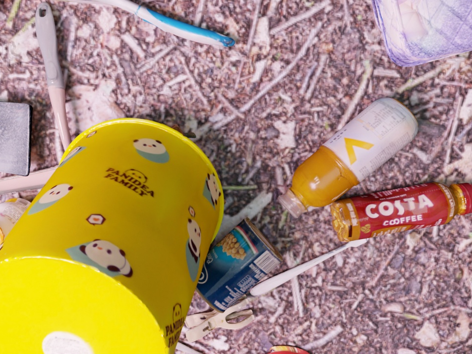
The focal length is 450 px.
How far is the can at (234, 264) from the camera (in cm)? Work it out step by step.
Edge pixels: (199, 295), (265, 237)
Real size ≈ 11.8 cm
Size in pixels = √((265 − 199)² + (295 − 237)²) = 88 px
Distance = focal length × real size ÷ size in pixels = 450 × 11.8 ÷ 88 = 60.3 cm
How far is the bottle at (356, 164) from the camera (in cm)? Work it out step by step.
Edge pixels: (286, 209), (407, 108)
Real size ≈ 20.4 cm
Size in pixels = √((407 − 286)² + (209 − 108)²) = 158 px
Distance = focal length × real size ÷ size in pixels = 450 × 20.4 ÷ 158 = 58.1 cm
